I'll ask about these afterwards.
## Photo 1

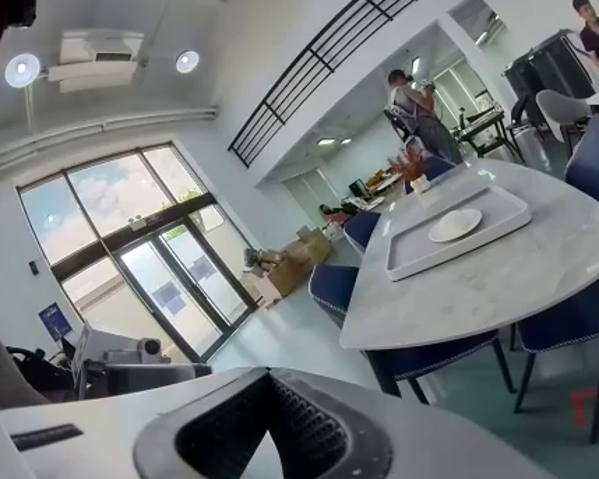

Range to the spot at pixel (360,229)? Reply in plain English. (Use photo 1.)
By my estimate, the spot at pixel (360,229) is 1.18 meters from the camera.

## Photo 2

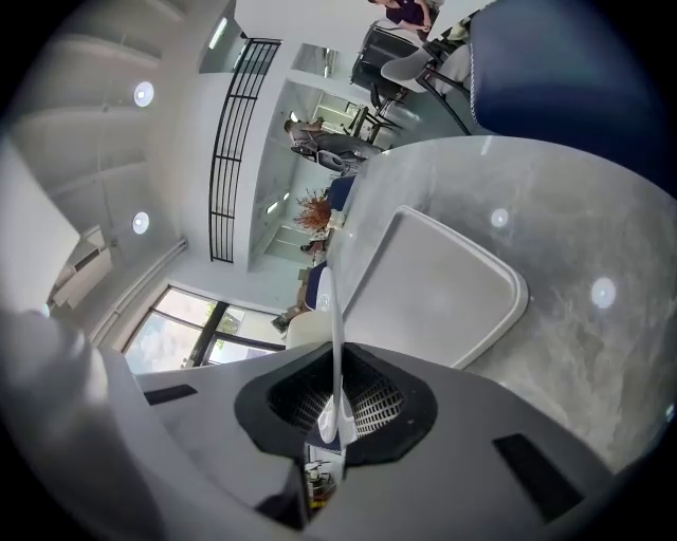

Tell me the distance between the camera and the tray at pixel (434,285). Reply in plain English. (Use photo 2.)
Relative to the camera, the tray at pixel (434,285) sits at a depth of 0.20 meters.

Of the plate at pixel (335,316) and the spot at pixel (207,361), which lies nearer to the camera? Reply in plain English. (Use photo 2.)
Comparing how far the plate at pixel (335,316) and the spot at pixel (207,361) are from the camera, the nearer is the plate at pixel (335,316).

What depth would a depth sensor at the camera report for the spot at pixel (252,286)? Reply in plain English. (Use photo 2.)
The spot at pixel (252,286) appears at a camera distance of 4.24 meters.

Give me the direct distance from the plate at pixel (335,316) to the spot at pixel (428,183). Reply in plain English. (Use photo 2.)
distance from the plate at pixel (335,316) to the spot at pixel (428,183) is roughly 0.31 meters

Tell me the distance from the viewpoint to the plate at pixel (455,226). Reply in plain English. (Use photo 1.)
By my estimate, the plate at pixel (455,226) is 0.53 meters from the camera.

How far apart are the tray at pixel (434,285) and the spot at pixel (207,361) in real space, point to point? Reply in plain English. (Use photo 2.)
From the tray at pixel (434,285) to the spot at pixel (207,361) it is 4.27 meters.

